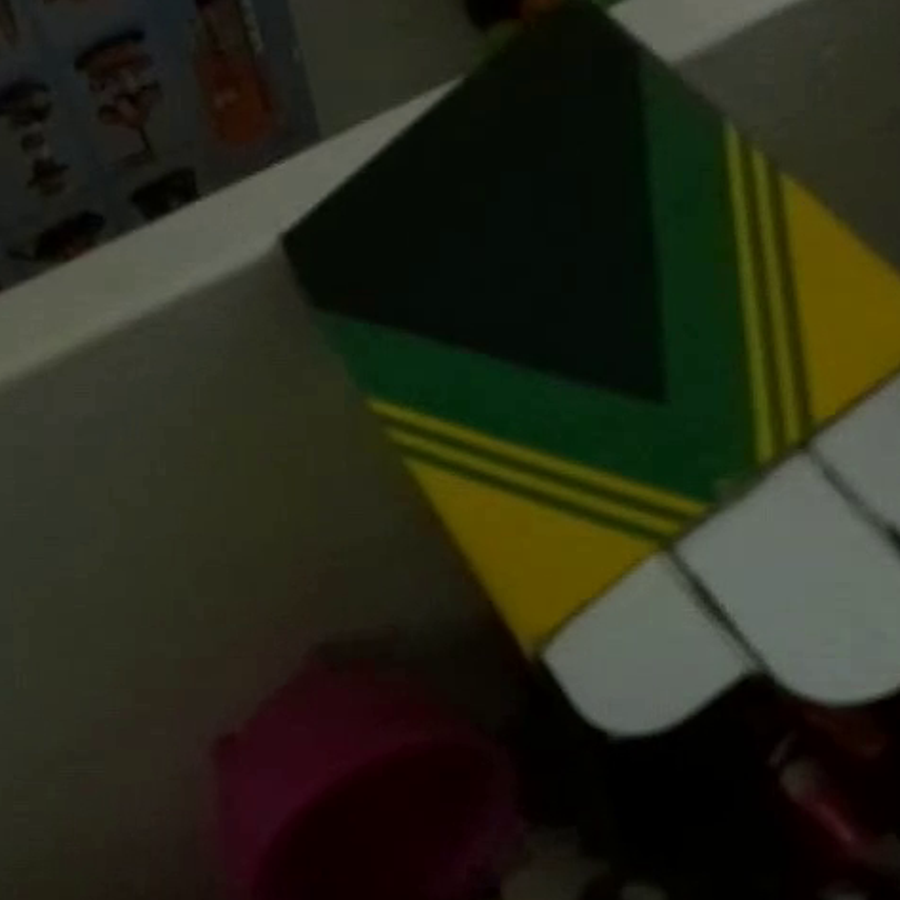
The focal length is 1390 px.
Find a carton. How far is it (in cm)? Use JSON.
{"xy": [636, 320], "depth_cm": 17.4}
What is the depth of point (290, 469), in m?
0.23
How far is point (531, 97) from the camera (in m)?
0.19
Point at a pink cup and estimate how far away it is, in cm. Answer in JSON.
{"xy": [332, 798], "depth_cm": 25.9}
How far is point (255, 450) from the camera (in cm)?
22.3
